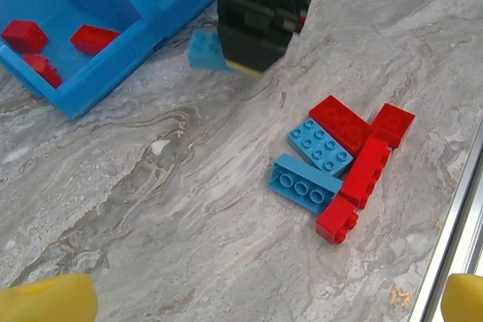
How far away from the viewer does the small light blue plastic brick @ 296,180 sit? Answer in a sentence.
From where the picture was taken, the small light blue plastic brick @ 296,180 is about 322 mm away.
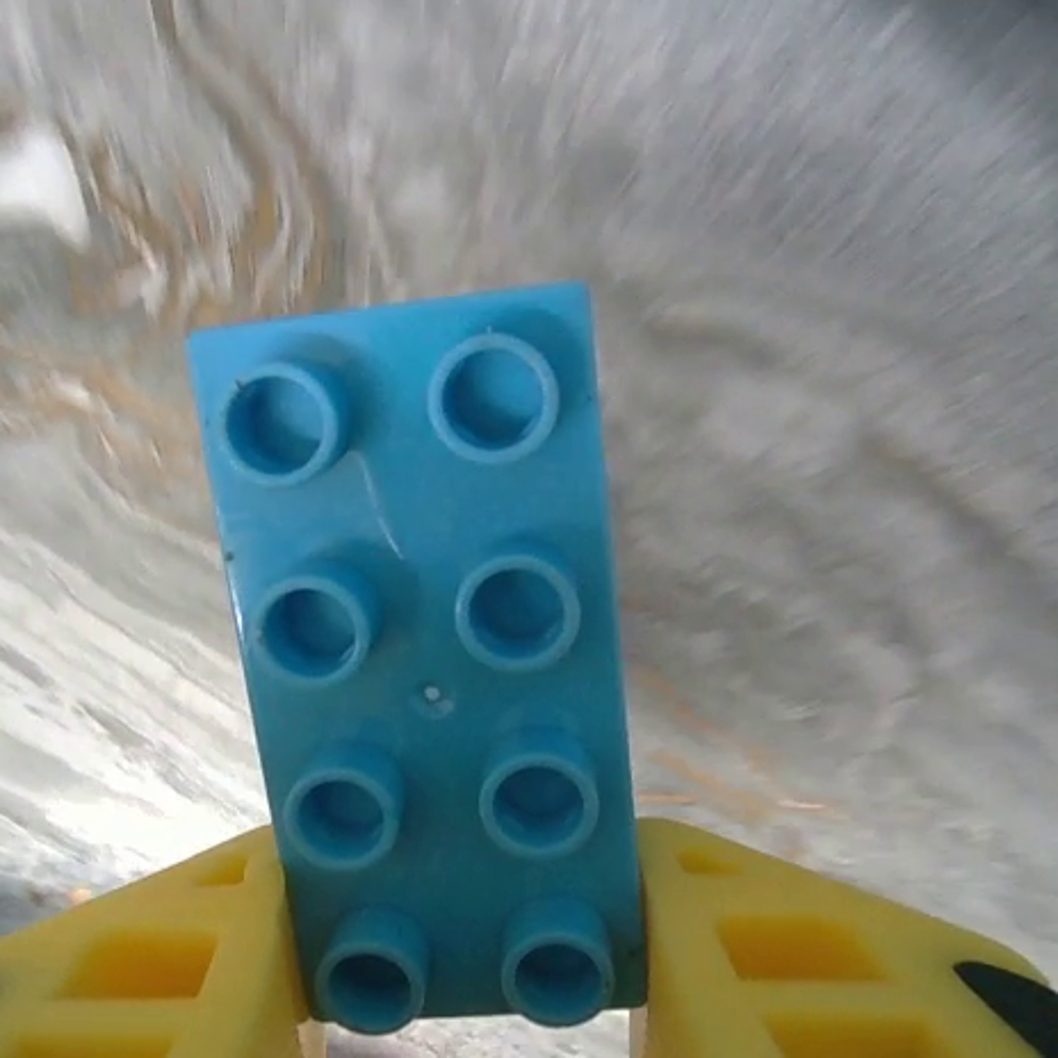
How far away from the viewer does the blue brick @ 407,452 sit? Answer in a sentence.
From where the picture was taken, the blue brick @ 407,452 is about 69 mm away.
